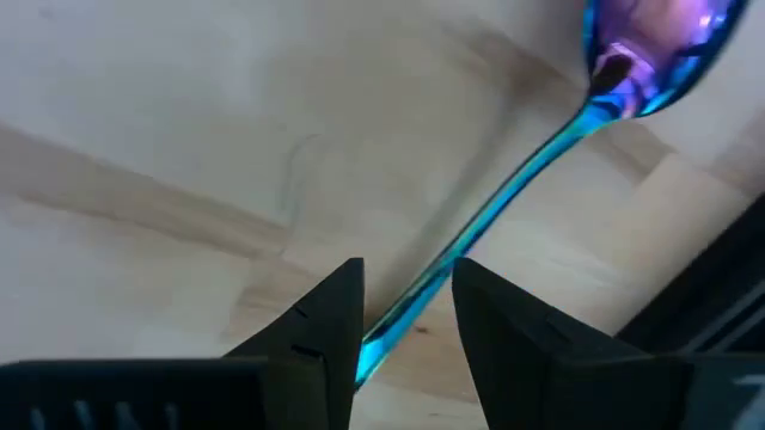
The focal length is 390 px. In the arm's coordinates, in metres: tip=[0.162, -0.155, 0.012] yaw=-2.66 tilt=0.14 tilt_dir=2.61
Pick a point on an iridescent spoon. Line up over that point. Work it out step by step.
Iridescent spoon: at (654, 40)
Going straight down, the gripper lands at: (408, 236)
Gap right in the picture ≈ 0.059 m
Gap up in the picture ≈ 0.062 m
Picture right, in the arm's axes = (cos(yaw), sin(yaw)) = (cos(-2.66), sin(-2.66)) = (-0.886, -0.463)
Picture up, in the arm's axes = (-sin(yaw), cos(yaw)) = (0.463, -0.886)
Move = gap right × picture right + gap up × picture up = 0.059 × (-0.886, -0.463) + 0.062 × (0.463, -0.886) = (-0.024, -0.082) m
Target = tip + move = (0.162, -0.155) + (-0.024, -0.082) = (0.138, -0.237) m
Length of the move = √((-0.024)² + (-0.082)²) = 0.085 m
Lined up to begin with (within 0.02 m)? 0.085 ≥ 0.02, so no
